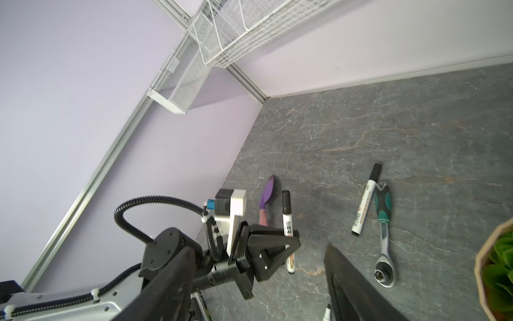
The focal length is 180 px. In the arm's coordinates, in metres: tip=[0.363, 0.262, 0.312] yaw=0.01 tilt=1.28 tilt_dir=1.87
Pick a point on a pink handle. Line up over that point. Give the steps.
Pink handle: at (262, 216)
Going straight down, the gripper lands at: (399, 298)
Offset right in the image: about -0.240 m
Offset up in the image: about 0.172 m
Image right, in the arm's axes = (cos(yaw), sin(yaw)) = (cos(0.01), sin(0.01)) = (1.000, 0.010)
Image up, in the arm's axes = (-sin(yaw), cos(yaw)) = (-0.010, 1.000)
Move = offset right * image right + offset up * image up = -0.240 * (1.000, 0.010) + 0.172 * (-0.010, 1.000) = (-0.242, 0.170) m
New position = tip + move = (0.363, 0.262) + (-0.242, 0.170) = (0.121, 0.432) m
Length of the move = sqrt((-0.242)^2 + 0.170^2) = 0.296 m
Already lined up (within 0.02 m)? 0.296 >= 0.02, so no
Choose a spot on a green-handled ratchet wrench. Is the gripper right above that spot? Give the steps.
Green-handled ratchet wrench: at (385, 276)
Going straight down, the gripper lands at: (399, 298)
Offset right in the image: about -0.002 m
Offset up in the image: about 0.022 m
Image right, in the arm's axes = (cos(yaw), sin(yaw)) = (cos(0.01), sin(0.01)) = (1.000, 0.010)
Image up, in the arm's axes = (-sin(yaw), cos(yaw)) = (-0.010, 1.000)
Move = offset right * image right + offset up * image up = -0.002 * (1.000, 0.010) + 0.022 * (-0.010, 1.000) = (-0.002, 0.022) m
New position = tip + move = (0.363, 0.262) + (-0.002, 0.022) = (0.361, 0.284) m
Length of the move = sqrt((-0.002)^2 + 0.022^2) = 0.022 m
Lined up (within 0.02 m)? 0.022 >= 0.02, so no
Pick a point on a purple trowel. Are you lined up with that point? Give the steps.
Purple trowel: at (268, 187)
Going straight down, the gripper lands at: (399, 298)
Offset right in the image: about -0.219 m
Offset up in the image: about 0.246 m
Image right, in the arm's axes = (cos(yaw), sin(yaw)) = (cos(0.01), sin(0.01)) = (1.000, 0.010)
Image up, in the arm's axes = (-sin(yaw), cos(yaw)) = (-0.010, 1.000)
Move = offset right * image right + offset up * image up = -0.219 * (1.000, 0.010) + 0.246 * (-0.010, 1.000) = (-0.221, 0.244) m
New position = tip + move = (0.363, 0.262) + (-0.221, 0.244) = (0.142, 0.506) m
Length of the move = sqrt((-0.221)^2 + 0.244^2) = 0.329 m
Lined up (within 0.02 m)? 0.329 >= 0.02, so no
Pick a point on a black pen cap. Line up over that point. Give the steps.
Black pen cap: at (376, 169)
Going straight down, the gripper lands at: (399, 298)
Offset right in the image: about 0.045 m (measured parallel to the ground, though from here the point appears left of the landing spot)
Offset up in the image: about 0.185 m
Image right, in the arm's axes = (cos(yaw), sin(yaw)) = (cos(0.01), sin(0.01)) = (1.000, 0.010)
Image up, in the arm's axes = (-sin(yaw), cos(yaw)) = (-0.010, 1.000)
Move = offset right * image right + offset up * image up = 0.045 * (1.000, 0.010) + 0.185 * (-0.010, 1.000) = (0.043, 0.185) m
New position = tip + move = (0.363, 0.262) + (0.043, 0.185) = (0.406, 0.447) m
Length of the move = sqrt(0.043^2 + 0.185^2) = 0.190 m
Already lined up (within 0.02 m)? 0.190 >= 0.02, so no
